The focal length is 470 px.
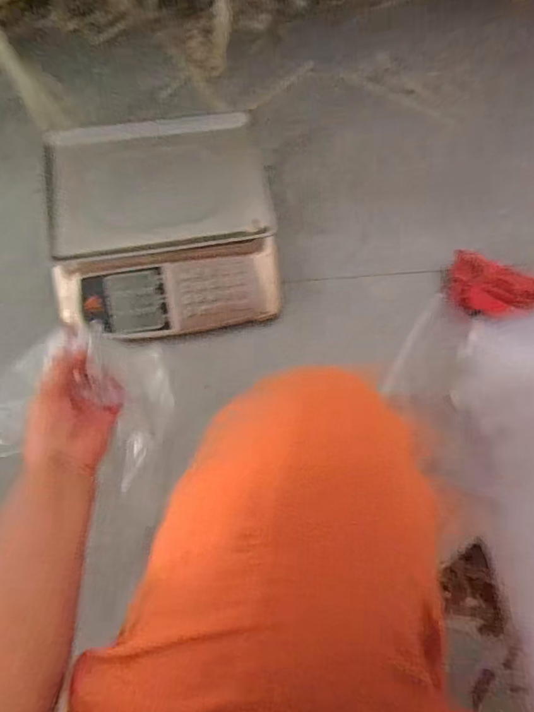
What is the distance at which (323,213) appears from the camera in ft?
2.942

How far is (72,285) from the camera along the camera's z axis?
0.721 meters

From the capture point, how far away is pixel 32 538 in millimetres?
358

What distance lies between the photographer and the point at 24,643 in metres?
0.329

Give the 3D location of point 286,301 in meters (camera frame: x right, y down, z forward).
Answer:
(0.032, -0.090, 0.773)

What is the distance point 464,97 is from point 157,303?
81.3cm

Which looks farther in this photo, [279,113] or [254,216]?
[279,113]

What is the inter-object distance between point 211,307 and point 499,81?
823 millimetres

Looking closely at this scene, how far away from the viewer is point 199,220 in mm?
772

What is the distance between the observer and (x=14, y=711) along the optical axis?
311 mm

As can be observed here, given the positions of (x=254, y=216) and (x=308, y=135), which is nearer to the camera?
(x=254, y=216)

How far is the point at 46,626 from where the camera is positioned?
341mm

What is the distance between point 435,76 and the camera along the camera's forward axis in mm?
989

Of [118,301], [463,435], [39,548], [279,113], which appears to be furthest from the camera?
[279,113]

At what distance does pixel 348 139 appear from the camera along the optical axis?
978 millimetres

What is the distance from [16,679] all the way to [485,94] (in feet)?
4.028

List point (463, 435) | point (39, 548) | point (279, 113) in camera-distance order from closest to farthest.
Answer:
point (39, 548)
point (463, 435)
point (279, 113)

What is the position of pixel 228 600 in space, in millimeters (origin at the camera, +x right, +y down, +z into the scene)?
(-21, 135, 258)

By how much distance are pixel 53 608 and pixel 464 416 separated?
39.0 centimetres

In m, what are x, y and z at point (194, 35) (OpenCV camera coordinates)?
(-0.145, -0.644, 0.939)

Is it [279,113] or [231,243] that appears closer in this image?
[231,243]

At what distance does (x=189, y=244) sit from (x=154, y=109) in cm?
46.4

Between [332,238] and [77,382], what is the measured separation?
0.602m
